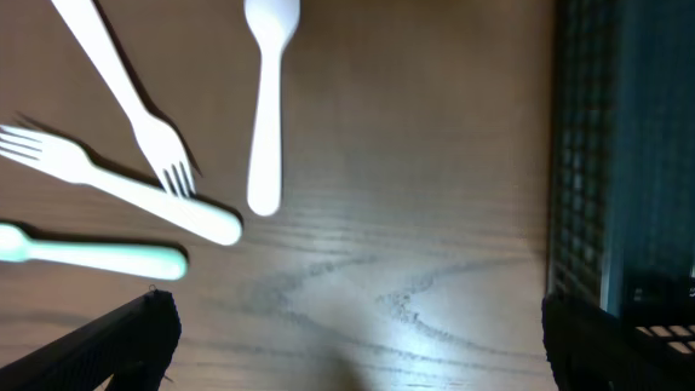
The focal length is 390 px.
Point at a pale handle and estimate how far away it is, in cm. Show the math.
Location: (151, 262)
Edge pixels: (31, 246), (187, 266)
Apparent span = √((187 − 31)² + (266 − 246)²) = 157 px
True span ≈ 10.7 cm
Distance = focal length × true span ÷ apparent span = 390 × 10.7 ÷ 157 = 26.6 cm
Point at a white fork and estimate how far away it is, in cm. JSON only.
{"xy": [46, 153], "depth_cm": 25.6}
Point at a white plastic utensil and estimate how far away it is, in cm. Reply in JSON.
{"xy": [273, 5], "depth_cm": 23.5}
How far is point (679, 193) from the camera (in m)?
0.253
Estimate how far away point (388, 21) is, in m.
0.243
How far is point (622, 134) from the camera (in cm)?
18.6
